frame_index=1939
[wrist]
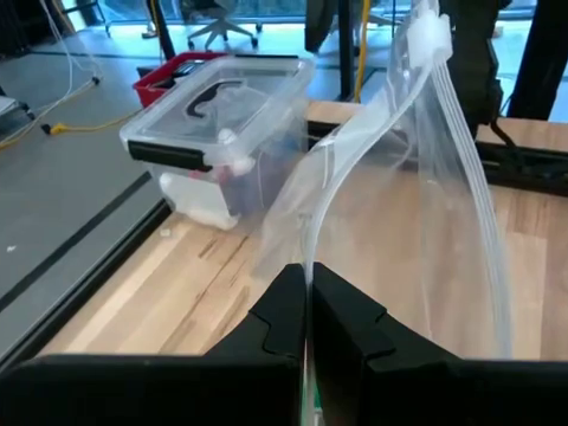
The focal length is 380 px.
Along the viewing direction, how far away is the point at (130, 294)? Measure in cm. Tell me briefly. Maybe 51.1 cm.
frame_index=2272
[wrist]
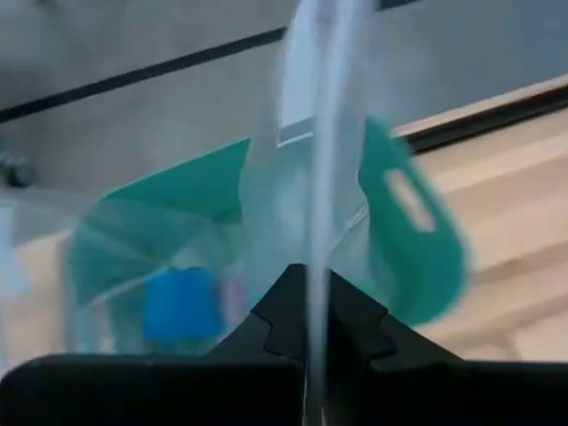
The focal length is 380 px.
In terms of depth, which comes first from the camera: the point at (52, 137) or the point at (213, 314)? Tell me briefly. The point at (213, 314) is closest.
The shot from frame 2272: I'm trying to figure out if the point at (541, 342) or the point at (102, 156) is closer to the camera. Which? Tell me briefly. The point at (541, 342) is closer.
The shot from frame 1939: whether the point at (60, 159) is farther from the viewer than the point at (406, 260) Yes
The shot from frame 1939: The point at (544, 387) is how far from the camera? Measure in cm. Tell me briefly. It's roughly 3.5 cm from the lens.
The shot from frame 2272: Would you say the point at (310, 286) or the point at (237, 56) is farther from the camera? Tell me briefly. Farther: the point at (237, 56)
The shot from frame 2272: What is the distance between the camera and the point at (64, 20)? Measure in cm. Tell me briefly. Depth: 204.7 cm.
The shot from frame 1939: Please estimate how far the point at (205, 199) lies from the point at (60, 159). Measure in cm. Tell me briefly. The distance is about 262.2 cm.
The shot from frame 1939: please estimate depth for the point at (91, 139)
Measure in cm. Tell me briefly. Looks like 283.3 cm.
